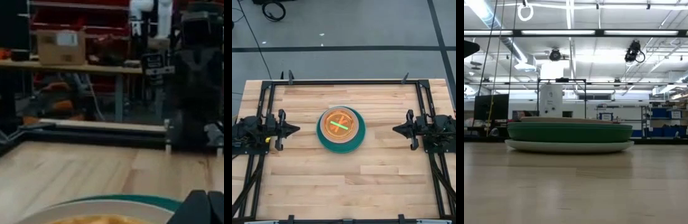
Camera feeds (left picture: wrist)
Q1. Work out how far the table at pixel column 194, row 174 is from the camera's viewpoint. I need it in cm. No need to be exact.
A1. 63 centimeters

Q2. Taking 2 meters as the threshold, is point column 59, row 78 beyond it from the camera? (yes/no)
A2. yes

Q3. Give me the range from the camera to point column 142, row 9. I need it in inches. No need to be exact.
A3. 107 inches

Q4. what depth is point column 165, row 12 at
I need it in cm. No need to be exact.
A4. 261 centimeters

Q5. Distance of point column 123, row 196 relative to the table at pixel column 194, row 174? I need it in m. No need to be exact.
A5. 0.23 meters

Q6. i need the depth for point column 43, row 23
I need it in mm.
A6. 3782 millimeters

